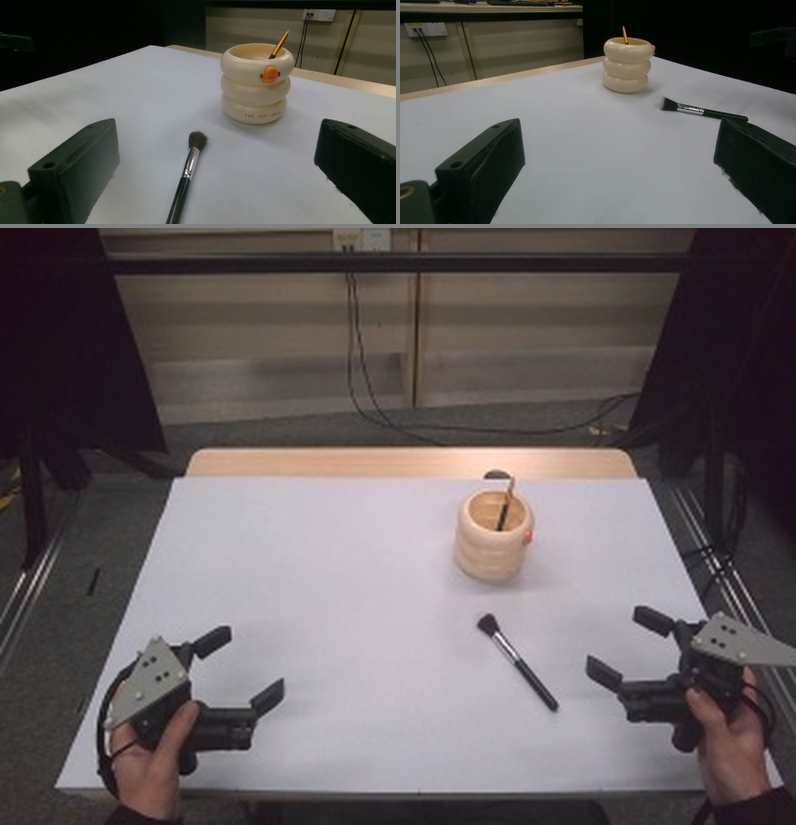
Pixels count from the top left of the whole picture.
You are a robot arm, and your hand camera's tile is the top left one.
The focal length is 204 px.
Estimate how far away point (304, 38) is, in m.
1.39
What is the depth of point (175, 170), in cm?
24.6
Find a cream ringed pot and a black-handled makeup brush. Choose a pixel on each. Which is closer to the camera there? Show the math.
Cream ringed pot: pixel (256, 83), depth ≈ 26.6 cm
Black-handled makeup brush: pixel (186, 178), depth ≈ 22.4 cm
Comparison: 22.4 < 26.6
Closer: black-handled makeup brush
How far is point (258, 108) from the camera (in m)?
0.29
